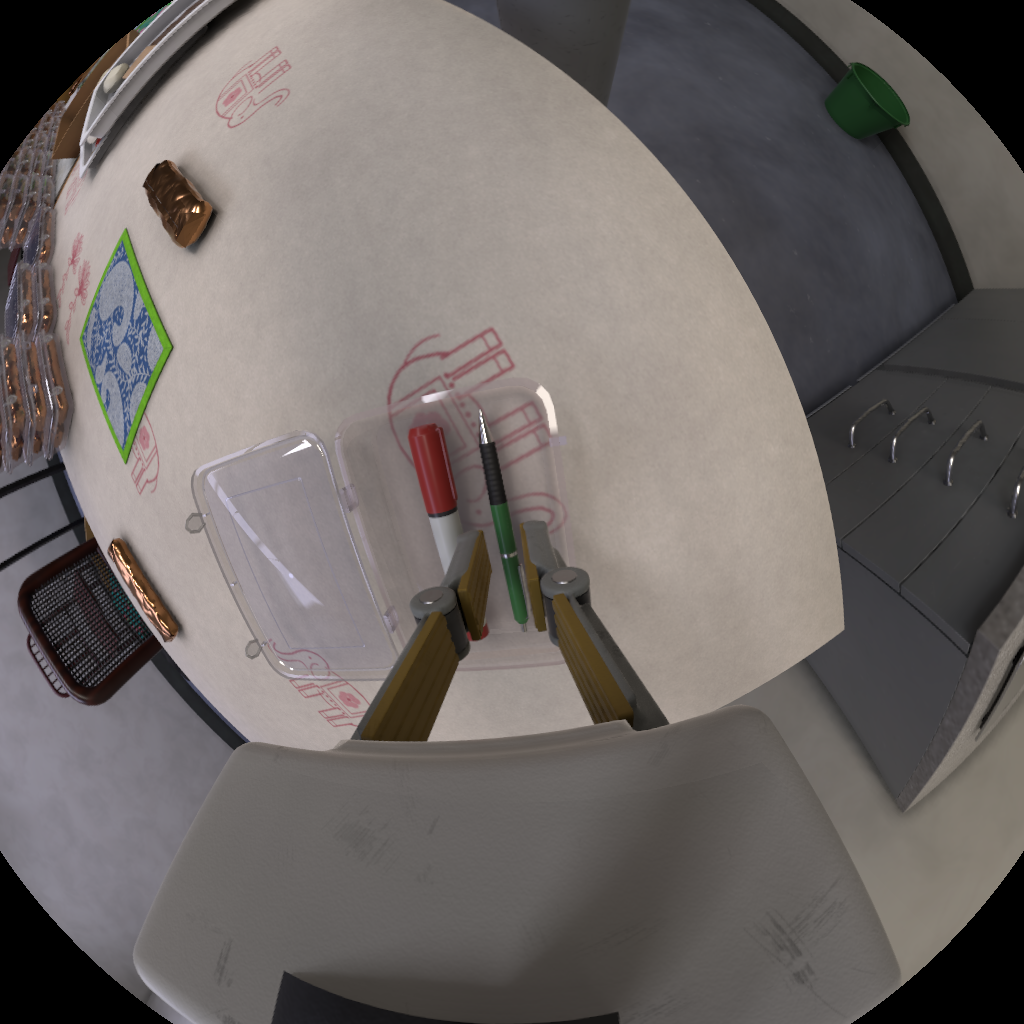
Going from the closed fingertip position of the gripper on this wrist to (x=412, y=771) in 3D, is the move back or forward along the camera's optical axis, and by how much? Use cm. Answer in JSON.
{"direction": "back", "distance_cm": 12.7}

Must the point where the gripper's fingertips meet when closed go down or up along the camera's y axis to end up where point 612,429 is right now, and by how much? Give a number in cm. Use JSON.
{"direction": "up", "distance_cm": 6.9}

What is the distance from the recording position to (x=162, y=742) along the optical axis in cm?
123.6

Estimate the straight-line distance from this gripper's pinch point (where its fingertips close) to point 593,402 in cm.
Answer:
9.6

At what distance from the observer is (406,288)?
0.174 m

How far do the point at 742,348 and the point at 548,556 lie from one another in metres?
0.163

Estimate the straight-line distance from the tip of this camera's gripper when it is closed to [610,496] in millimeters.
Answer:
76

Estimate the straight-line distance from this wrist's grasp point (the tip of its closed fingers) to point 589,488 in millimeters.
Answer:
69

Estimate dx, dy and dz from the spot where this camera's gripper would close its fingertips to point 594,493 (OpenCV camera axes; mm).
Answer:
(50, -34, 35)

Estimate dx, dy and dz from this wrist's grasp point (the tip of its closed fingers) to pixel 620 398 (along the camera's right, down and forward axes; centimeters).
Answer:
(6.1, -8.5, 1.6)

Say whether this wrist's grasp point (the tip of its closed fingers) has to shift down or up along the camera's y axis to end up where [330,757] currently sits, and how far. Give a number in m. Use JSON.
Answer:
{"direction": "down", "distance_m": 0.017}

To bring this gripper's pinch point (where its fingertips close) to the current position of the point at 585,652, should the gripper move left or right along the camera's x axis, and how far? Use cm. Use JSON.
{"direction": "right", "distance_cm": 2.2}

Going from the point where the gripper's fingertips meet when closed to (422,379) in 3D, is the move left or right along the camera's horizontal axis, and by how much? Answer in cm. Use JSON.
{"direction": "left", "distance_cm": 4.6}

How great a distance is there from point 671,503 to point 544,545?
3.80 inches

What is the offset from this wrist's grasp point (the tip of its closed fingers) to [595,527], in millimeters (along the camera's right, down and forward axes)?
(52, -15, 42)

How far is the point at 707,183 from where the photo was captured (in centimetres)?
63.2

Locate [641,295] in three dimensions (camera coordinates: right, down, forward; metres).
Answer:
(0.069, -0.115, 0.166)

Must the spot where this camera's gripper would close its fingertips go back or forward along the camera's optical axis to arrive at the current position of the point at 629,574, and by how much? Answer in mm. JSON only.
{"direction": "forward", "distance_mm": 51}

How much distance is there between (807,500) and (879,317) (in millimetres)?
1298

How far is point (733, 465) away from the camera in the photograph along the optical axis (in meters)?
0.192
